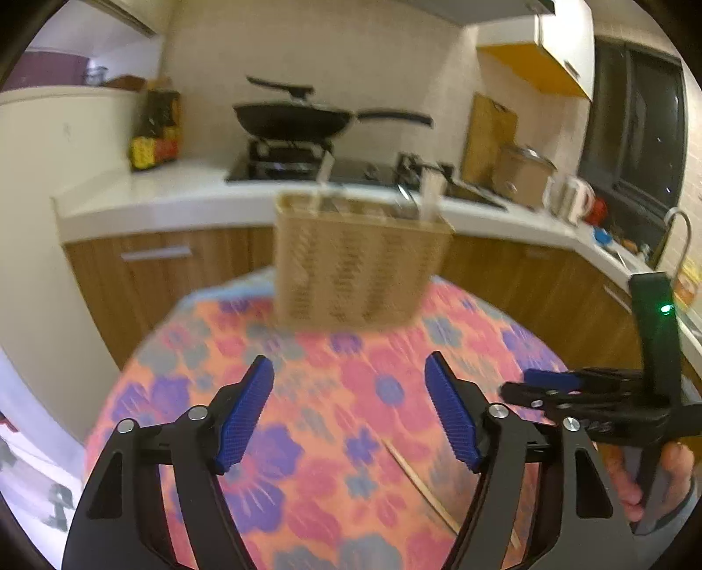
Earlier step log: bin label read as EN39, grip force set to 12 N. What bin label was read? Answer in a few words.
EN39
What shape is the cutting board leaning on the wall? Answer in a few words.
Roughly rectangular
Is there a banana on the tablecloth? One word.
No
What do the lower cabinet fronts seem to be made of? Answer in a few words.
Wood or wood-look panels
Point (490, 302): how much farther than point (372, 364) in centimeters? A rough figure will do.
49 centimeters.
